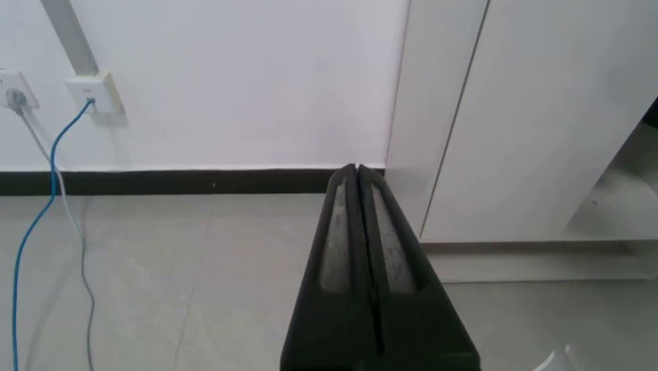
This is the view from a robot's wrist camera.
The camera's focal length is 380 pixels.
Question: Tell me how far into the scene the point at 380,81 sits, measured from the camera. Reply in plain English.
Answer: Approximately 0.602m.

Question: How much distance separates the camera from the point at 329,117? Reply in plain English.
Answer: It's 0.640m away.

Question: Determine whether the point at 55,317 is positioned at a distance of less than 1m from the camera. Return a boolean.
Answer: True

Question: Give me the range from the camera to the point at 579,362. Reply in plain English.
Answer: The depth is 0.546m.

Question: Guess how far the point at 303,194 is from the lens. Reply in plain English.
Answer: It's 0.734m away.

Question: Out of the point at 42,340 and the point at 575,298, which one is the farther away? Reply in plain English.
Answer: The point at 575,298 is the more distant one.

